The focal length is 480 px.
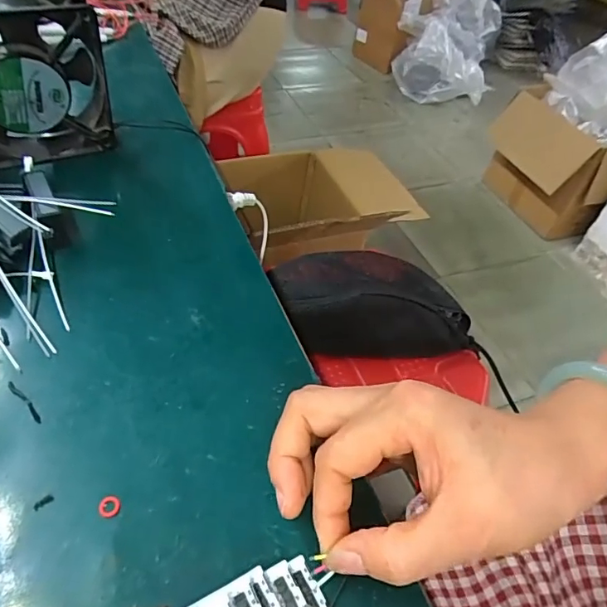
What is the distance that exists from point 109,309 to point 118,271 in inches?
1.25

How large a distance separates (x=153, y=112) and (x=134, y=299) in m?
0.23

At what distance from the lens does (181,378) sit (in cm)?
27.5

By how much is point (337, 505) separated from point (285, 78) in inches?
86.15

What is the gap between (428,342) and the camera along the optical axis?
58.6 centimetres

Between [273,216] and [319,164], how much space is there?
0.540 feet

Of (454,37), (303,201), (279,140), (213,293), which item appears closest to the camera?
(213,293)

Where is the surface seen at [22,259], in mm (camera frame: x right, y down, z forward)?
(-181, -28, 298)

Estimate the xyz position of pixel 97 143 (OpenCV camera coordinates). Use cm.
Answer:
(-17.3, -13.4, 38.9)

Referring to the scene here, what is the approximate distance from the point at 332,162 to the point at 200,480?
91.0 centimetres

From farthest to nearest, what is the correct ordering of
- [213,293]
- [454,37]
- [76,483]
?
1. [454,37]
2. [213,293]
3. [76,483]

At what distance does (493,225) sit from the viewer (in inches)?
66.87

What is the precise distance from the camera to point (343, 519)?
0.21 metres

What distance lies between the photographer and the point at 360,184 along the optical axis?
41.68 inches

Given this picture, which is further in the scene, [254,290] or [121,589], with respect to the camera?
[254,290]

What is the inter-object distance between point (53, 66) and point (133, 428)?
0.855 ft

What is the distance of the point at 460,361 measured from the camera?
610mm

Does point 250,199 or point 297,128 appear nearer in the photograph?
point 250,199

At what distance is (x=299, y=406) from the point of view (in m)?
0.23

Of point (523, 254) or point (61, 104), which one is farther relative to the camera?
point (523, 254)

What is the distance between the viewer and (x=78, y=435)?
0.803 ft

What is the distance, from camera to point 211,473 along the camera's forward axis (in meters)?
0.24

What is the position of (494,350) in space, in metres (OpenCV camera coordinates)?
(0.509, 0.125, 1.338)
